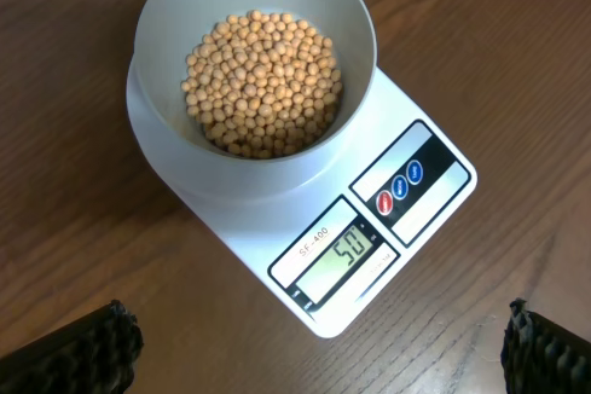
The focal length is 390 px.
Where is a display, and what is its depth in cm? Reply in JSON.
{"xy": [349, 248], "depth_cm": 24.9}
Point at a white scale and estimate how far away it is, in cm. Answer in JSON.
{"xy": [325, 236], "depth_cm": 24.7}
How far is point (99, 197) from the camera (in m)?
0.259
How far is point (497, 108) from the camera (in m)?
0.290
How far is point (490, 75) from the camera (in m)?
0.294
